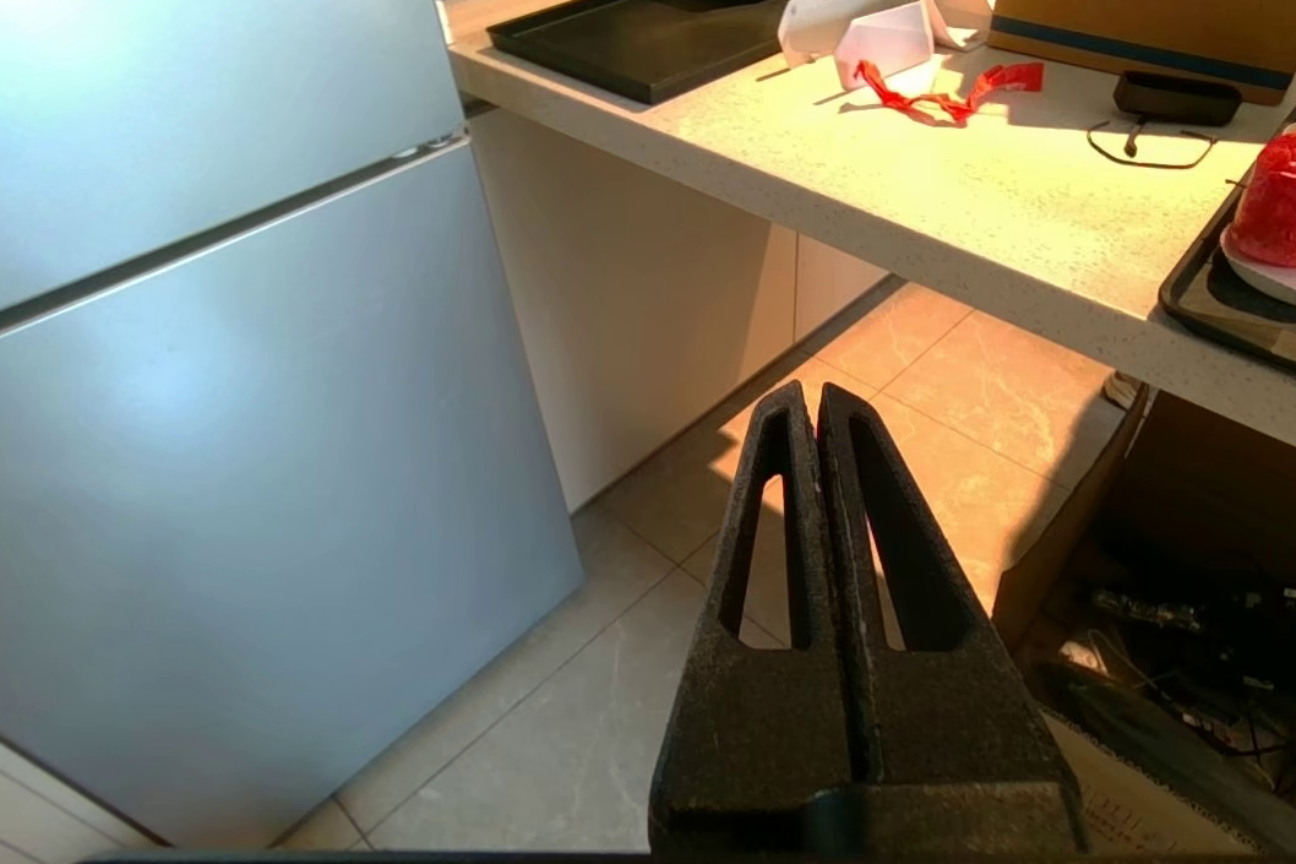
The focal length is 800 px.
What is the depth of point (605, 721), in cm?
116.6
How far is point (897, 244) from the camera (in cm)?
54.5
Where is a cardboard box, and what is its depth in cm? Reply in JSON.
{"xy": [1236, 38], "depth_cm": 65.9}
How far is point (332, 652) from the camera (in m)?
0.958
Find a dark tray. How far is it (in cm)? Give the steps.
Location: (648, 44)
Edge pixels: (497, 47), (778, 47)
Size in the image = 778 - 497 = 281 px
True size ~ 27.4 cm
Depth = focal length * true size / size in the image = 800 * 27.4 / 281 = 78.0 cm
